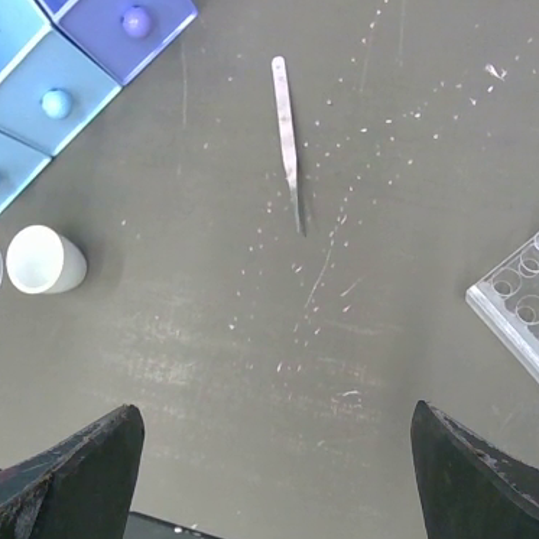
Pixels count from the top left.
Would the small white cup be narrow enough to fit between fingers spread 3cm apart?
(A) Yes (B) No
Answer: (B) No
Which way must the small white cup move to be centred horizontally in the photo, right or left?
(A) left (B) right
Answer: (B) right
